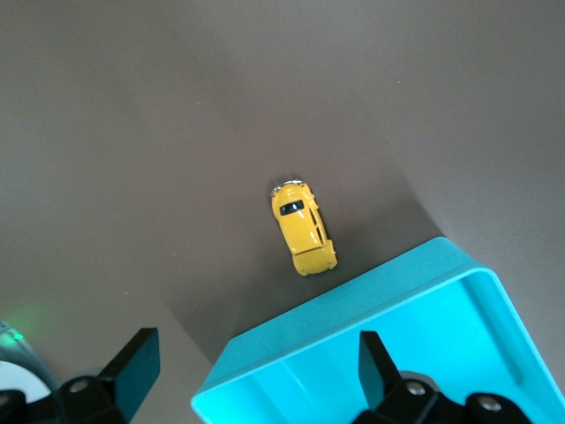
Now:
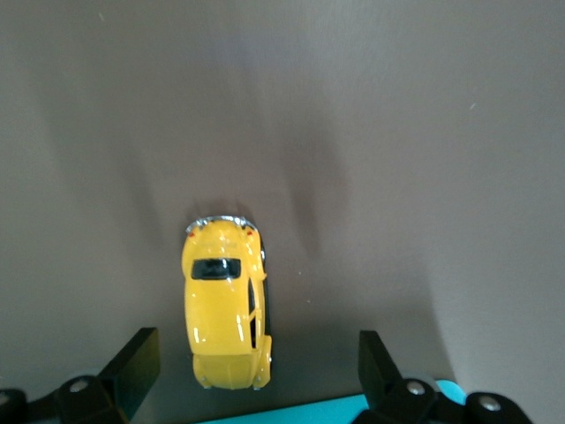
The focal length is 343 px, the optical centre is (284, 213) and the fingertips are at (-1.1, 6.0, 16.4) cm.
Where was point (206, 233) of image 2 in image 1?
[280, 193]
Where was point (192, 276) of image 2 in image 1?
[281, 214]
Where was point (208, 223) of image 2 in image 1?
[280, 188]
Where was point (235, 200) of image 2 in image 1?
[290, 172]
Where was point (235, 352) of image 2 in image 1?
[313, 246]
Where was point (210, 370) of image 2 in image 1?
[303, 262]
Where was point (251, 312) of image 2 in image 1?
[315, 225]
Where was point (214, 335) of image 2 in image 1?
[300, 243]
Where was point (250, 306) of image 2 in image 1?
[314, 222]
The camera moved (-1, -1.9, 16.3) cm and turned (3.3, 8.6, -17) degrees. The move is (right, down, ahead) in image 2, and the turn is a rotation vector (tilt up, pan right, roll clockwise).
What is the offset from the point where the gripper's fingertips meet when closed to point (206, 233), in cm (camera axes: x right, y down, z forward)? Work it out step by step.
In image 1: (280, 193)
Lens distortion: small
Without the rotation = (280, 193) rotated by (-3.3, -8.6, 17) degrees = (232, 204)
Disparity in y = 204 - 233 = -29 px
Pixels from centre = 204 - 213 = -9 px
Depth = (focal length * move down - pixels from centre * move ahead) / disparity = (343 * (-1.9) - (-9) * 16.3) / (-29) = (-651.7 - (-146.7)) / (-29) = -505 / (-29) = 17.4 cm
Right of the camera = (x - centre x) * depth / focal length = (206 - 284) * 17.4 / 343 = -4.0 cm
Down from the camera = (y - centre y) * depth / focal length = (233 - 213) * 17.4 / 343 = 1.0 cm
From the fingertips = (right, down, depth) - fingertips = (-4.0, 1.0, 17.4) - (-1.1, 6.0, 16.4) = (-2.9, -5.0, 1.0) cm
Would the fingertips close on that exact spot? no
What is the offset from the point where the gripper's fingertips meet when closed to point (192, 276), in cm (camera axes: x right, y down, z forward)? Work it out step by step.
In image 1: (281, 214)
Lens distortion: small
Without the rotation = (281, 214) rotated by (-3.3, -8.6, 17) degrees = (227, 225)
Disparity in y = 225 - 276 = -51 px
Pixels from centre = 225 - 213 = 12 px
Depth = (focal length * move down - pixels from centre * move ahead) / disparity = (343 * (-1.9) - 12 * 16.3) / (-51) = (-651.7 - 195.6) / (-51) = -847.3 / (-51) = 16.6 cm
Right of the camera = (x - centre x) * depth / focal length = (192 - 284) * 16.6 / 343 = -4.5 cm
Down from the camera = (y - centre y) * depth / focal length = (276 - 213) * 16.6 / 343 = 3.0 cm
From the fingertips = (right, down, depth) - fingertips = (-4.5, 3.0, 16.6) - (-1.1, 6.0, 16.4) = (-3.4, -3.0, 0.2) cm
Would the fingertips close on that exact spot? no
